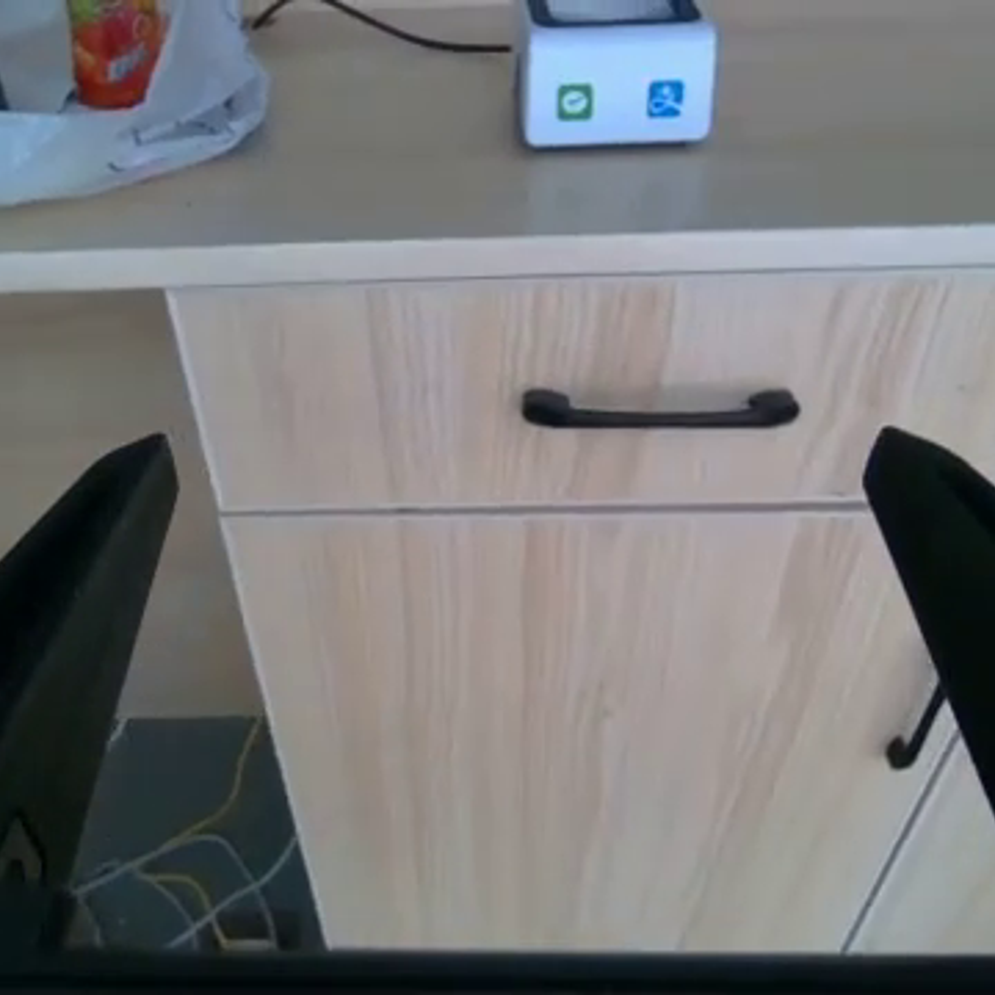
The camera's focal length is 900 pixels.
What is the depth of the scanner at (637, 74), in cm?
40.7
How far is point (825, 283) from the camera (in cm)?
35.8
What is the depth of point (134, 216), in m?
0.374
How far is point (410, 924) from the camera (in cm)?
68.0
